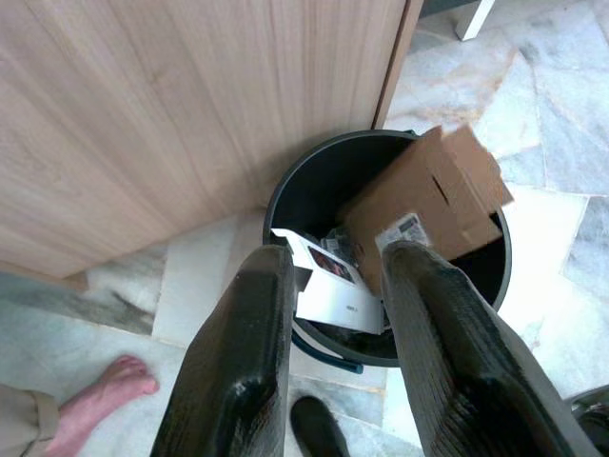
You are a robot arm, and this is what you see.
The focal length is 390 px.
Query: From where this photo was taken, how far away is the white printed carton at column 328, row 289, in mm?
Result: 494 mm
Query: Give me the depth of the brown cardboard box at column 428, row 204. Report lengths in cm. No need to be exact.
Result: 52 cm
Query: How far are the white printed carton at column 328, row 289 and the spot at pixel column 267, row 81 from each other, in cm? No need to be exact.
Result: 26 cm
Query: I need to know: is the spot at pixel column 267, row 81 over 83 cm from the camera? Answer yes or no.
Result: No
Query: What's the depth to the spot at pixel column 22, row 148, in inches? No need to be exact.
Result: 14 in
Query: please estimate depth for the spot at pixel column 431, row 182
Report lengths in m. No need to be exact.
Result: 0.50 m
